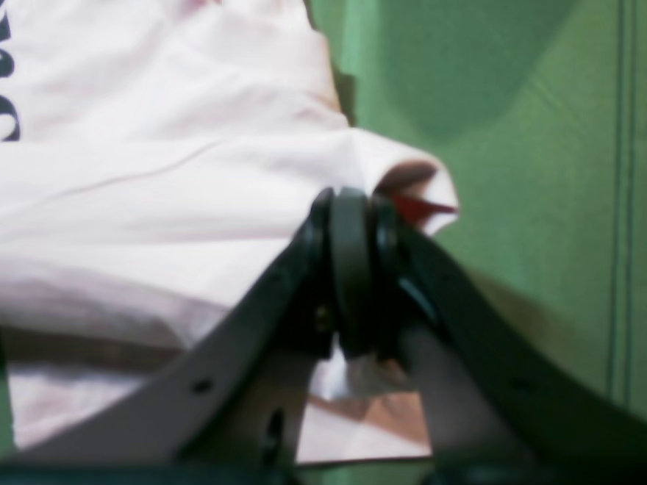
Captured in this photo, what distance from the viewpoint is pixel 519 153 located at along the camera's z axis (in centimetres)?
17.6

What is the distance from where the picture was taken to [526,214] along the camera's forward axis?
0.171m

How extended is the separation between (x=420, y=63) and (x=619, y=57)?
9.6 cm

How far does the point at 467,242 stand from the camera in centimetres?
17.2

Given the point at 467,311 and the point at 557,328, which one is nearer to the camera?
the point at 467,311

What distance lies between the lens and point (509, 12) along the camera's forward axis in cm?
18.8

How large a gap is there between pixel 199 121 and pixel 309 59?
2.21 inches

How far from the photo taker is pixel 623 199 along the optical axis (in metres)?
0.168

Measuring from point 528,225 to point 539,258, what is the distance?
1.5cm

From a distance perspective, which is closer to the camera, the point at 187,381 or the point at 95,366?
the point at 187,381

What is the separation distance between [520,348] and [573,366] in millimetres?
125

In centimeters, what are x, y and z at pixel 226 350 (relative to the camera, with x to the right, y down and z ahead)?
(-1.5, 1.8, 6.7)

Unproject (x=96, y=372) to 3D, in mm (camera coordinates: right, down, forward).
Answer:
(-86, 50, 164)

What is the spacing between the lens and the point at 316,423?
0.163 metres

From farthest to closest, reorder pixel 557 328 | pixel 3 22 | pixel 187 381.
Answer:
pixel 3 22
pixel 557 328
pixel 187 381

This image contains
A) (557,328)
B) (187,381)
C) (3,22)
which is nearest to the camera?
(187,381)

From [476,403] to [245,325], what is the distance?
40 mm

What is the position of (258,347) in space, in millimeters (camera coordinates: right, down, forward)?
(-10, 17, 67)

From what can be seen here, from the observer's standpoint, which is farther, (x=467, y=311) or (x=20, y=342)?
(x=20, y=342)

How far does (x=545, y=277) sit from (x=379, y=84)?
116 mm

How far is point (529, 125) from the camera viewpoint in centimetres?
17.8

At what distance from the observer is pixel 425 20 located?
0.192 metres

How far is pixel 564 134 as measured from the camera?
176 millimetres
